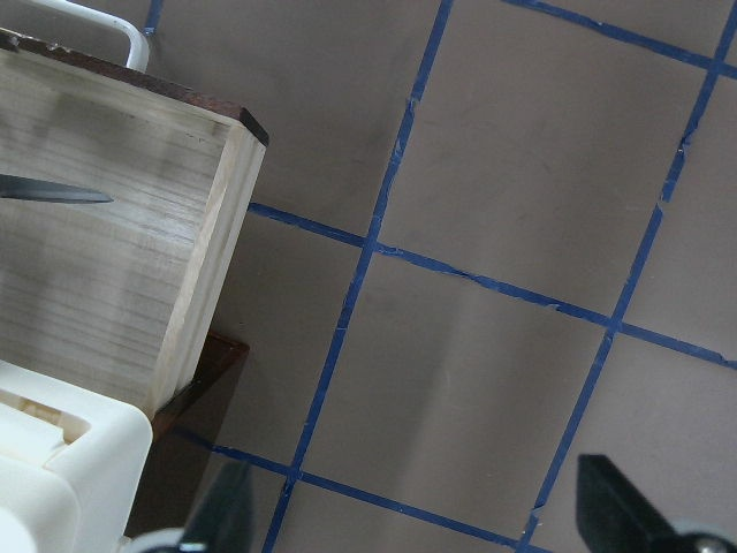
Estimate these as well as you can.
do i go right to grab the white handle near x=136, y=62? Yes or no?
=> No.
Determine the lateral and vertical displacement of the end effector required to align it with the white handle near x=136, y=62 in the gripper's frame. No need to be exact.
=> Go 16 centimeters left and 18 centimeters up.
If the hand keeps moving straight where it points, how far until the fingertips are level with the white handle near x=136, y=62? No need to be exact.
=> About 20 centimeters along the axis.
